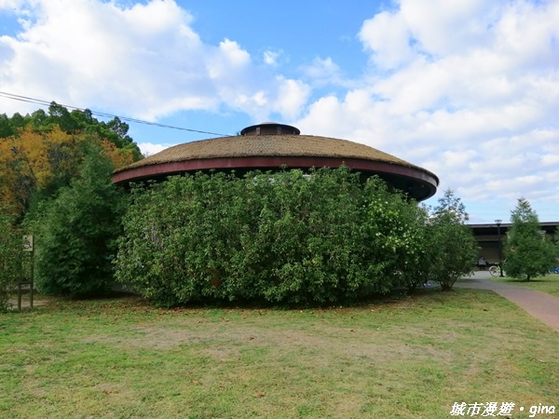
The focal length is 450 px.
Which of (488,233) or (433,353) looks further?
(488,233)

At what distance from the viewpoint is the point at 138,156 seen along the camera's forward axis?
33625 mm

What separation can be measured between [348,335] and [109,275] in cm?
785

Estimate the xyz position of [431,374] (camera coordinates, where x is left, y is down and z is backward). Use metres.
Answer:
(-1.56, 1.69, -4.61)

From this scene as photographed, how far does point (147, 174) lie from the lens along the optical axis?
13.5 meters

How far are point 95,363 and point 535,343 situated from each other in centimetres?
569

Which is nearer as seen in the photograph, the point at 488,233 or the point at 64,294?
the point at 64,294

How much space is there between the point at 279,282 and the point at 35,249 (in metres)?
6.60

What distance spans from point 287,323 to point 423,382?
3.67m

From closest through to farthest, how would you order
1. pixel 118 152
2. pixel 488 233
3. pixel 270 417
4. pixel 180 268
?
1. pixel 270 417
2. pixel 180 268
3. pixel 118 152
4. pixel 488 233

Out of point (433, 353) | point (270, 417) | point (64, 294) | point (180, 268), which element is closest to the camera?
point (270, 417)

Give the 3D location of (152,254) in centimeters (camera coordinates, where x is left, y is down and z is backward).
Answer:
(283, 101, -1003)

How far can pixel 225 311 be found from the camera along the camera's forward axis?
9398 millimetres

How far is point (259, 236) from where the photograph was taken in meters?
9.45

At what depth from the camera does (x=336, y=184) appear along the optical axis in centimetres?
1002

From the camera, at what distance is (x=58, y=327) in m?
7.54

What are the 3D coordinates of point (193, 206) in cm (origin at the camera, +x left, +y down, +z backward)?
(188, -7, -981)

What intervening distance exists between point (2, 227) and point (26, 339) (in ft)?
12.7

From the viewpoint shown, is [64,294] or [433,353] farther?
[64,294]

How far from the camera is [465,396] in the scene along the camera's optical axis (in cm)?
397

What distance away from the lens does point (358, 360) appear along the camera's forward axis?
5207 millimetres

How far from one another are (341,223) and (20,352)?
625 cm

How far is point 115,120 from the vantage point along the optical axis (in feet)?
134
